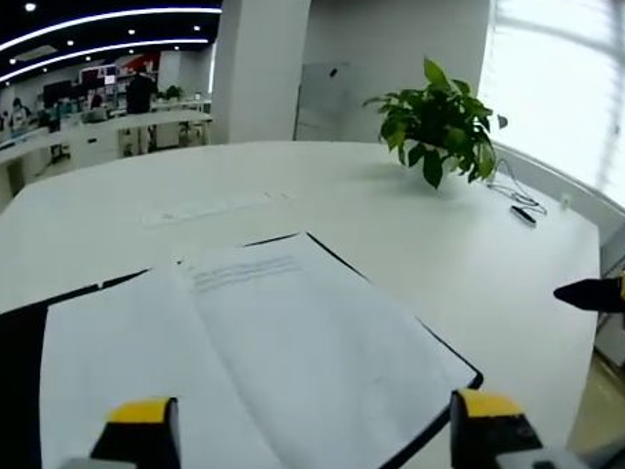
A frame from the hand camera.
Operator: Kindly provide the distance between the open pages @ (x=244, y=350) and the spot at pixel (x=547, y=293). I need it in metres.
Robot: About 0.48m
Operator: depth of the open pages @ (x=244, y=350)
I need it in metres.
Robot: About 0.22m
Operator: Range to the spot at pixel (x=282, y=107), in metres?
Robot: About 2.82m
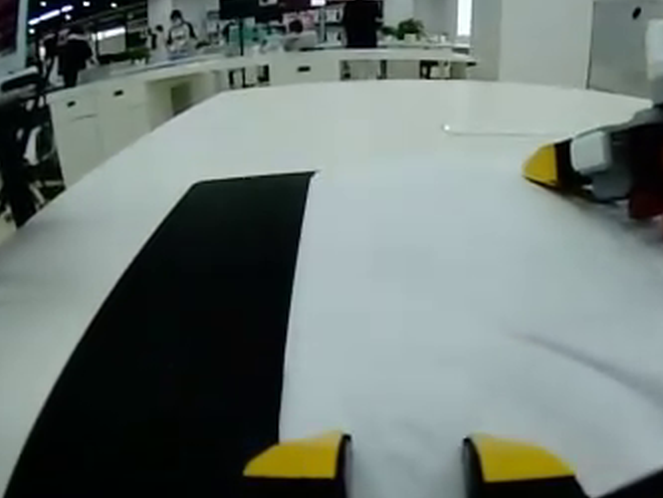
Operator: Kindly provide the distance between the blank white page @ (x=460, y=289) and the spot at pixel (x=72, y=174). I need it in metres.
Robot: About 2.80m
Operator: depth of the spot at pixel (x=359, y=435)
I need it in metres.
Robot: About 0.13m
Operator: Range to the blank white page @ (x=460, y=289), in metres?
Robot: About 0.19m
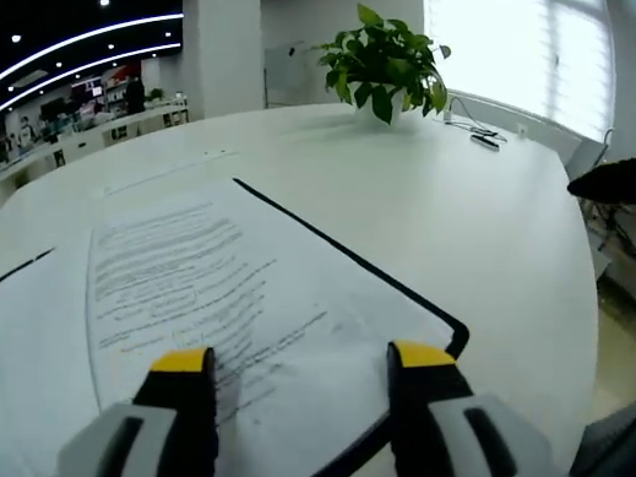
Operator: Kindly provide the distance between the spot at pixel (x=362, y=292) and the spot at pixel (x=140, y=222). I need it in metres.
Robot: About 0.22m
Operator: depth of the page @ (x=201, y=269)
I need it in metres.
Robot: About 0.17m
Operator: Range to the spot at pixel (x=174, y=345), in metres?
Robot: About 0.12m
